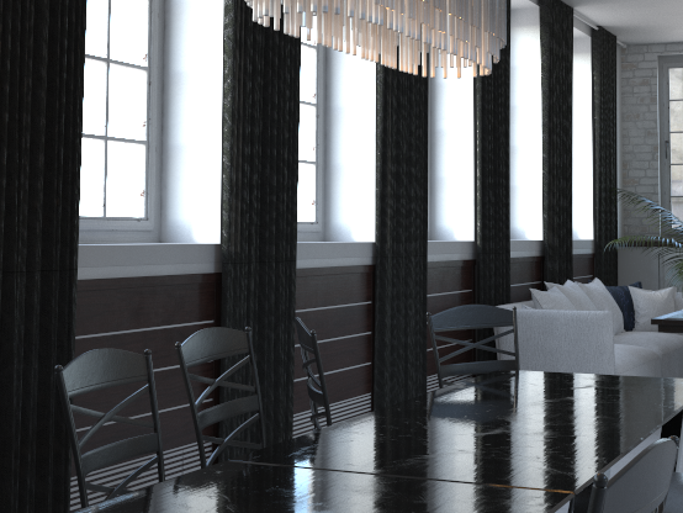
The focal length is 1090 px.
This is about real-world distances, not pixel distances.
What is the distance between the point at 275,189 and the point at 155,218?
1.89 ft

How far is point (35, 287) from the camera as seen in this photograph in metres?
3.96

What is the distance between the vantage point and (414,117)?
6.73 metres

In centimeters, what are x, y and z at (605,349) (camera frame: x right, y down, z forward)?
(169, 60, 695)

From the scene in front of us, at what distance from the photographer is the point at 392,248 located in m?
6.49

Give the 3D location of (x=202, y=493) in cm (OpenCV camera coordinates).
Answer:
(-29, 50, 243)

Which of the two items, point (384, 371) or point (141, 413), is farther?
point (384, 371)

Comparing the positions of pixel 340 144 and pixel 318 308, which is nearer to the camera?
pixel 318 308

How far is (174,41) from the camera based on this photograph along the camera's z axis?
5194mm

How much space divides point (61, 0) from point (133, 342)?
4.59ft

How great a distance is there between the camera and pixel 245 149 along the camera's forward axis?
5098 millimetres

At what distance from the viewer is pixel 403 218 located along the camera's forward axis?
659 cm

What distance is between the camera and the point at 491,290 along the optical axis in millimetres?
7810

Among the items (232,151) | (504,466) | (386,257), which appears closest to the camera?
(504,466)

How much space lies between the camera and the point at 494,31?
8.97ft

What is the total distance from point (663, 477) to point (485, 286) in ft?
20.1

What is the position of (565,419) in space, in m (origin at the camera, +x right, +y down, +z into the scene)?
(0.67, 0.49, 3.29)

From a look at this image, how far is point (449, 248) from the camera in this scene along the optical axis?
24.2ft

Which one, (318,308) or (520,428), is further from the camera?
(318,308)

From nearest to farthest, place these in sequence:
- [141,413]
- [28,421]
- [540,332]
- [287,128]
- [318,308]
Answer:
[28,421] → [141,413] → [287,128] → [318,308] → [540,332]

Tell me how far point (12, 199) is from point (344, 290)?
8.38ft

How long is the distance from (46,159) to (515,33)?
5.97 meters

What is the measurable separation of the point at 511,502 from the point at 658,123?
9.79 metres
